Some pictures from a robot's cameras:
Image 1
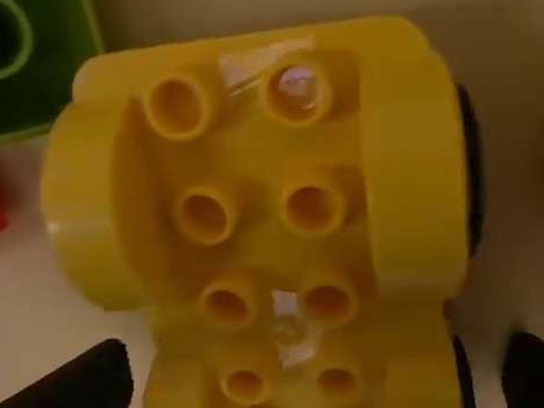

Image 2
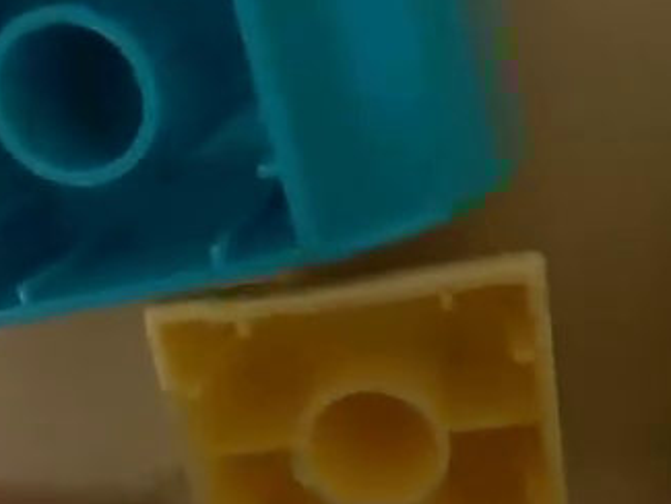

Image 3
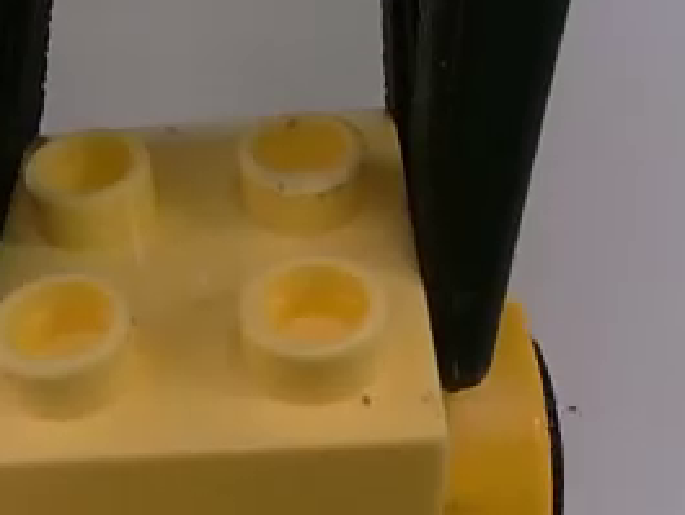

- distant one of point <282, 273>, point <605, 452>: point <605, 452>
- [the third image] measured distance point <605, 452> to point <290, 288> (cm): 6.6
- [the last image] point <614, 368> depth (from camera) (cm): 12.9
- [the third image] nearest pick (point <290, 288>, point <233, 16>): point <290, 288>
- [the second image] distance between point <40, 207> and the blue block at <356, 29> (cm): 3.6
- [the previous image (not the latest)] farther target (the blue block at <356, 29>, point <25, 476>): point <25, 476>
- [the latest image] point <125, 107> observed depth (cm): 15.2
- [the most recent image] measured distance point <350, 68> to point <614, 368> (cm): 6.2
